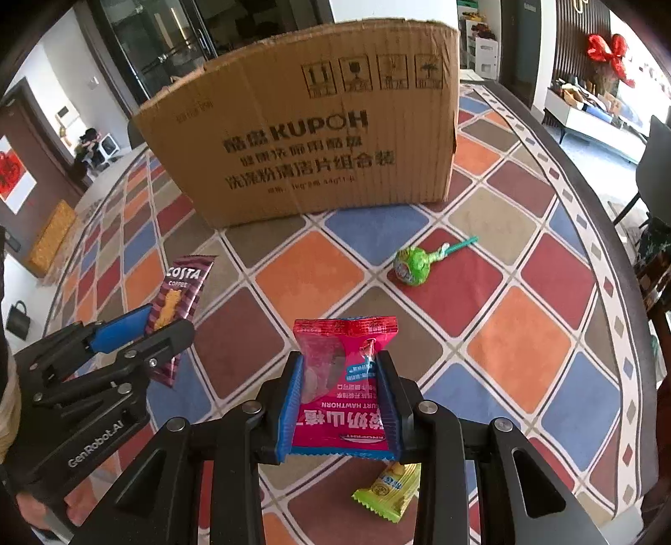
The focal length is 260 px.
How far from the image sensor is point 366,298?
0.177 meters

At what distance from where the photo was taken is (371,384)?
3.96 inches

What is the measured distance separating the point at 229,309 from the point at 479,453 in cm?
19.3

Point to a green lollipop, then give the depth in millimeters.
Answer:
[413,264], 157 millimeters

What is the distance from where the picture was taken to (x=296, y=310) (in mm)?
184

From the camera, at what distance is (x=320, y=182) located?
0.639ft

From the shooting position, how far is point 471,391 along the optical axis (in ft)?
0.424

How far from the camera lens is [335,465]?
122 millimetres

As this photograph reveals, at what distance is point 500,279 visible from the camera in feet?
0.533

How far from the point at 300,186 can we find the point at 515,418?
22.6 centimetres

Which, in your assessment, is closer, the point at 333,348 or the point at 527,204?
the point at 333,348

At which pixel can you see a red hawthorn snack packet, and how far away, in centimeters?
[344,386], 10.1 centimeters

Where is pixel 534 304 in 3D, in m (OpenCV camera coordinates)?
(0.143, 0.021, 0.146)

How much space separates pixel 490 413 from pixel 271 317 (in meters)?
0.163

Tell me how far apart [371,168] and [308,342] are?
0.131 m

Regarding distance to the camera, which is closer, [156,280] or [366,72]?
[366,72]

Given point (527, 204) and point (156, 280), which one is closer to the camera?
point (527, 204)

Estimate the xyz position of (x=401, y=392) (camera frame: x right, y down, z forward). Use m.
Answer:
(0.022, 0.040, 0.079)

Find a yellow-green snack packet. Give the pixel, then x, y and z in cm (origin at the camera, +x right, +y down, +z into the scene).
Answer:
(388,489), at (2.8, 11.3, 9.9)

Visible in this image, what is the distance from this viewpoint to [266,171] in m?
0.185
